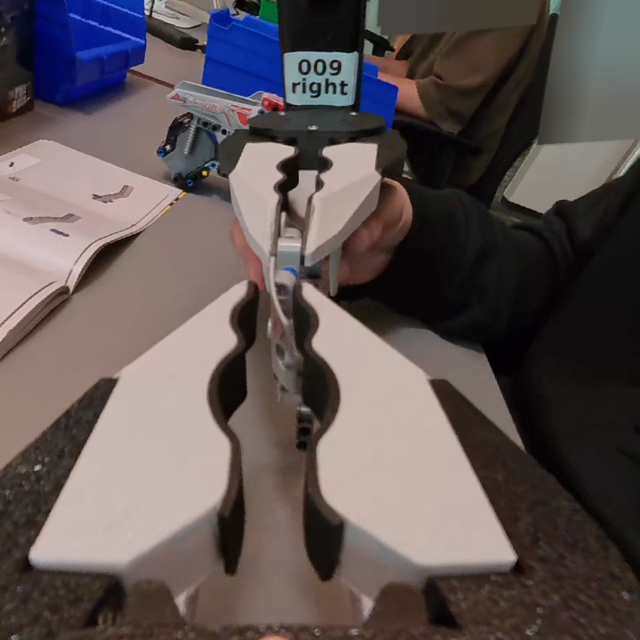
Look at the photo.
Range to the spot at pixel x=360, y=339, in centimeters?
11.0 centimeters
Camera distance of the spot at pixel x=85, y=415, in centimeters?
8.3 centimeters
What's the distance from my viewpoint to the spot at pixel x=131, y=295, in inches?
11.0 inches
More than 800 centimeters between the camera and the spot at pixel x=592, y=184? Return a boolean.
false
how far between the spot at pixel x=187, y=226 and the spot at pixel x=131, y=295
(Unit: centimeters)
11.0 centimeters
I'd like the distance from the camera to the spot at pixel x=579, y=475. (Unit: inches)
11.2 inches
